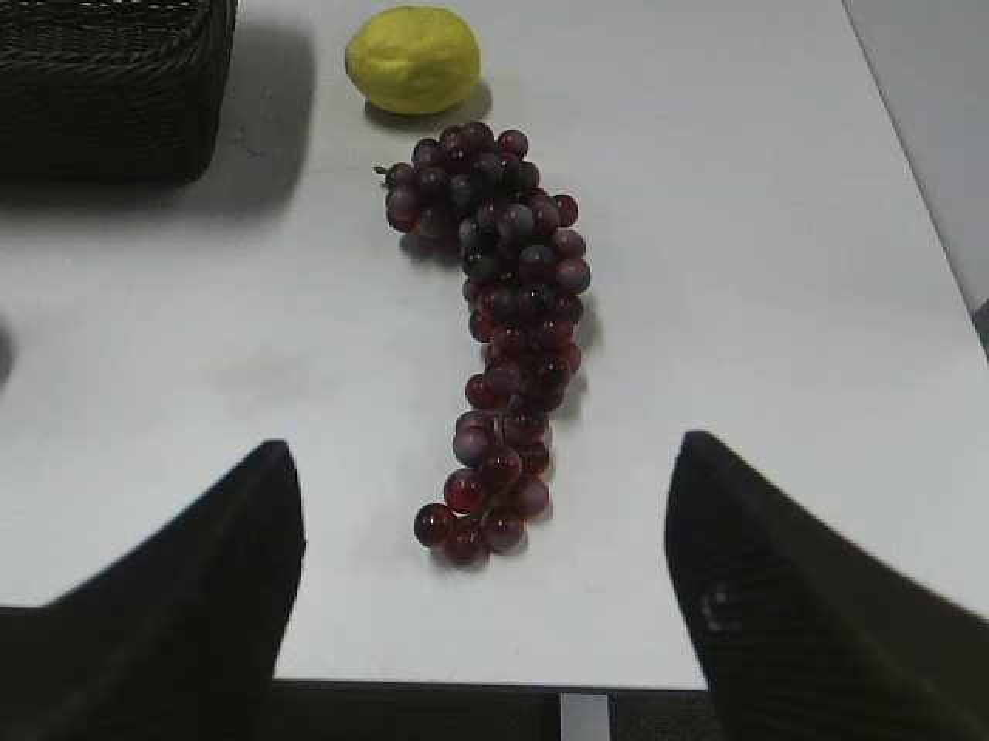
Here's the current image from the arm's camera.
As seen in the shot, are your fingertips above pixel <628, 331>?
no
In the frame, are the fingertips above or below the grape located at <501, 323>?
below
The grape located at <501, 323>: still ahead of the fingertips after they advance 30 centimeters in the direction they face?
no
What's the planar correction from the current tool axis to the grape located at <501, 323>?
right: 1.0 centimeters / down: 7.4 centimeters
